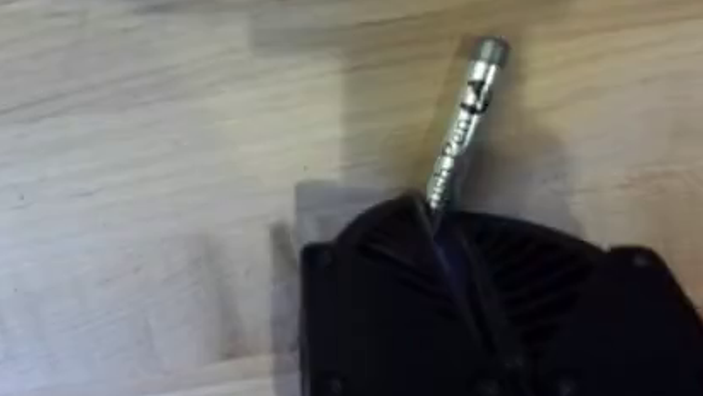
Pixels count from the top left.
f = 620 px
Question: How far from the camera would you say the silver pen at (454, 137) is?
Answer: 0.203 m

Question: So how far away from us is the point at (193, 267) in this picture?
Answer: 0.205 m

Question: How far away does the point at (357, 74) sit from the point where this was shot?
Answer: 0.200 m

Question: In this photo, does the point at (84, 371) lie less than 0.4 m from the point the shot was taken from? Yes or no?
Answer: yes

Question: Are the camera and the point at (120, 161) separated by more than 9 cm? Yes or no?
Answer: yes

